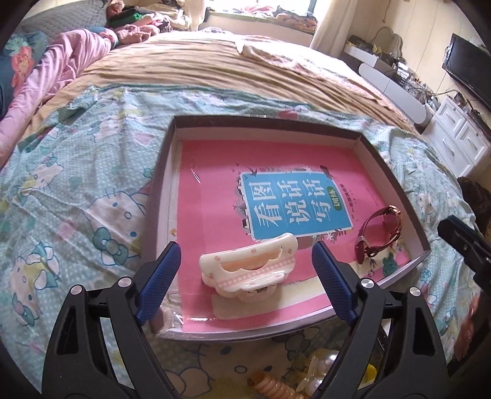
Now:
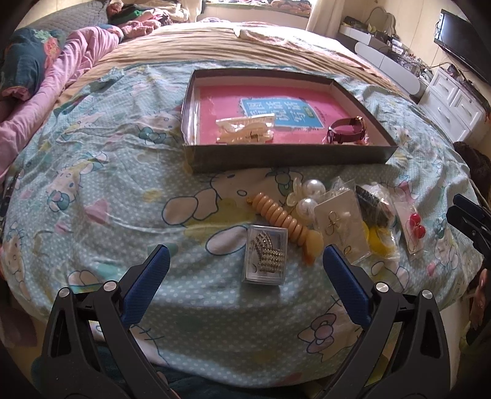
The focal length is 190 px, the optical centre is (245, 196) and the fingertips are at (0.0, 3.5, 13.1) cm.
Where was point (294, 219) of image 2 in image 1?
[302, 397]
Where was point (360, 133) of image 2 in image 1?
[395, 237]
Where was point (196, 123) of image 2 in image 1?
[171, 230]
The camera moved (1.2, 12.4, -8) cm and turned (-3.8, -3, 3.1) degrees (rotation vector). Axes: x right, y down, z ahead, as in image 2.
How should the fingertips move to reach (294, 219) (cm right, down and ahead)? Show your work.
Match in image 1: (302, 397)
Lens distortion: too large to triangulate
Depth ≈ 16.0 cm
Right of the camera ≈ 4.3 cm
Down from the camera ≈ 2.0 cm
From the fingertips = (right, down, depth) − fingertips = (4.3, 2.0, 16.0) − (0.0, 3.5, 13.1) = (4.3, -1.5, 2.9) cm
Between the fingers? no
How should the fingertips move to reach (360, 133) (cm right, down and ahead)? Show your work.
Match in image 1: (395, 237)
Lens distortion: too large to triangulate
Depth ≈ 24.1 cm
Right of the camera ≈ 17.7 cm
Down from the camera ≈ -9.7 cm
From the fingertips = (right, down, depth) − fingertips = (17.7, -9.7, 24.1) − (0.0, 3.5, 13.1) = (17.7, -13.2, 11.0) cm
Between the fingers? no
